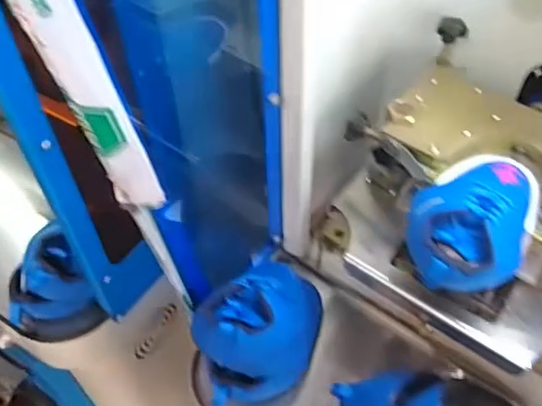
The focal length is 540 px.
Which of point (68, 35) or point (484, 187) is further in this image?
point (484, 187)

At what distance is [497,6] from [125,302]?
590mm

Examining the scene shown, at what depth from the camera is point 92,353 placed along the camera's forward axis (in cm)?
89.1

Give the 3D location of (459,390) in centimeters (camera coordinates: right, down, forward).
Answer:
(21.0, 20.6, 60.1)

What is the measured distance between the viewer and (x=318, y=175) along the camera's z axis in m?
0.786

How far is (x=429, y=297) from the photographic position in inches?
23.01

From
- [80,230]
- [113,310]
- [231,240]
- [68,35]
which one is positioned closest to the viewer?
[68,35]

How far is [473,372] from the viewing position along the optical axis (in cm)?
66.4

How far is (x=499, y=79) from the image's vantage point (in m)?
0.658

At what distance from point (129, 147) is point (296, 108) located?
21.3cm

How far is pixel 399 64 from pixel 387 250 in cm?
26.2

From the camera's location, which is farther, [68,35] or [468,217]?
[468,217]

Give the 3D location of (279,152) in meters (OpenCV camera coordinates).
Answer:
(0.011, -0.058, 0.609)

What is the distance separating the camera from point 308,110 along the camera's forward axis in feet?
2.468

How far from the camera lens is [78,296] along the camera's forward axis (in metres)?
0.693

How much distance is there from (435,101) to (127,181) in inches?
14.51

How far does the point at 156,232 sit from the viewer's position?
49.0 cm

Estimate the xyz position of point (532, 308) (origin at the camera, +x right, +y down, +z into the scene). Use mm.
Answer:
(272, 109, 551)

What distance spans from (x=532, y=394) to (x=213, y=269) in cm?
46.8

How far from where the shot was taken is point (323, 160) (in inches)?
30.67

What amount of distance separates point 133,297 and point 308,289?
0.229 m

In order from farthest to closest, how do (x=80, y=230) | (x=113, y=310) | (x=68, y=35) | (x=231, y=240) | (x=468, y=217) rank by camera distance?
1. (x=231, y=240)
2. (x=113, y=310)
3. (x=80, y=230)
4. (x=468, y=217)
5. (x=68, y=35)

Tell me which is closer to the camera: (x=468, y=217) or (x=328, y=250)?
(x=468, y=217)
